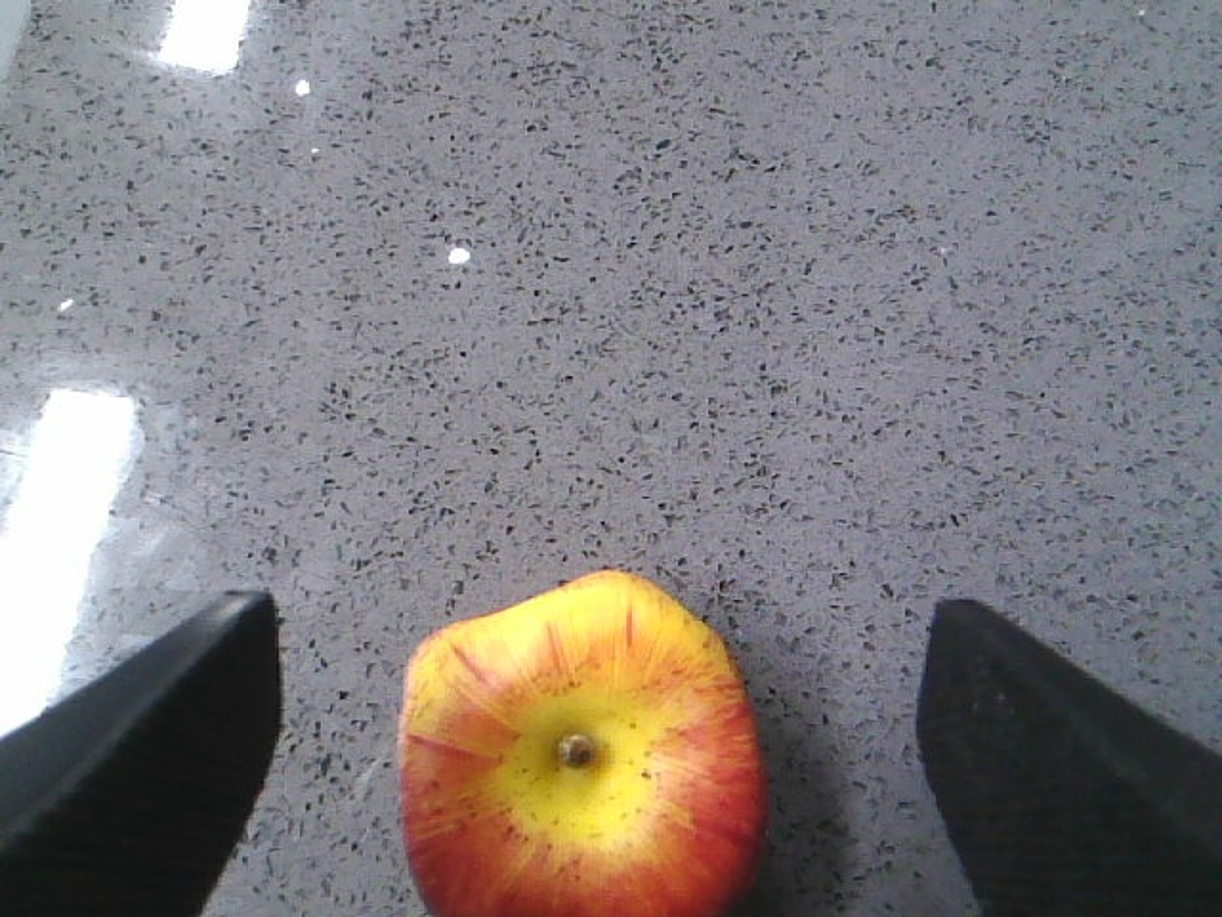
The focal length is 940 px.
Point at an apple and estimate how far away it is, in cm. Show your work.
Position in the image: (583, 765)
Edge pixels: (400, 744), (757, 744)
Span in pixels = 757 − 400 = 357 px
Real span ≈ 5.8 cm
Depth = focal length × real span / span in pixels = 940 × 5.8 / 357 = 15.3 cm
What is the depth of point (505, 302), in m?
0.245
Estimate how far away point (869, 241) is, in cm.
26.1
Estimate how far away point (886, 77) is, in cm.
28.0
